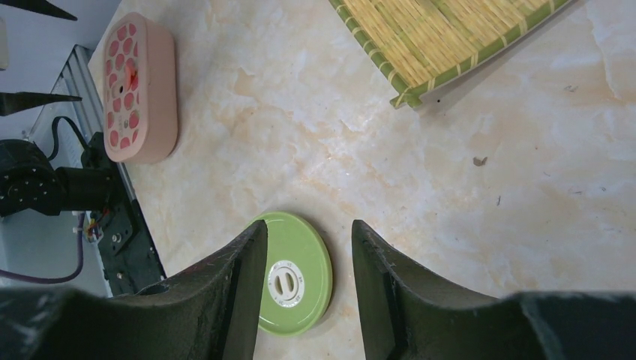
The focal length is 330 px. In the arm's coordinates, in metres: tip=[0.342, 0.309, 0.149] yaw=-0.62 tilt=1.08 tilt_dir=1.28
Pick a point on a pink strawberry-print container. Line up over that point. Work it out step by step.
Pink strawberry-print container: at (139, 82)
Where the gripper would land: (395, 225)
Offset right in the image ≈ -0.292 m
Offset up in the image ≈ 0.168 m
Image right, in the arm's axes = (cos(yaw), sin(yaw)) = (cos(-0.62), sin(-0.62)) = (0.814, -0.581)
Image up, in the arm's axes = (-sin(yaw), cos(yaw)) = (0.581, 0.814)
Move = offset right * image right + offset up * image up = -0.292 * (0.814, -0.581) + 0.168 * (0.581, 0.814) = (-0.140, 0.306) m
Goal = tip + move = (0.342, 0.309) + (-0.140, 0.306) = (0.202, 0.615) m
Distance to move = sqrt((-0.140)^2 + 0.306^2) = 0.337 m
Lined up to begin with (within 0.02 m)? 0.337 >= 0.02, so no
